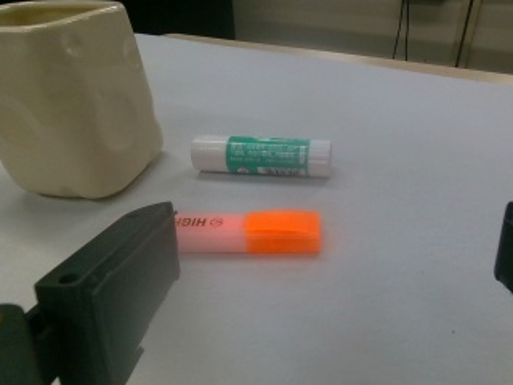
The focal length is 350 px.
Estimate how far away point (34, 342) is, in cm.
5.3
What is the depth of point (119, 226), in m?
0.076
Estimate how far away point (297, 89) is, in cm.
37.5
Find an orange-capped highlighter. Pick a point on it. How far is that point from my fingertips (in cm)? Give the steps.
Where the fingertips would meet: pixel (331, 212), depth ≈ 11.2 cm
Orange-capped highlighter: pixel (279, 231), depth ≈ 18.2 cm
Ahead = object depth - fingertip depth = 18.2 - 11.2 = 7.0 cm
Right of the fingertips ≈ -2.1 cm
Down from the fingertips ≈ 1.4 cm
Straight-line distance = √(ahead² + right² + down²) = √(7.0² + (-2.1)² + 1.4²) = 7.4 cm
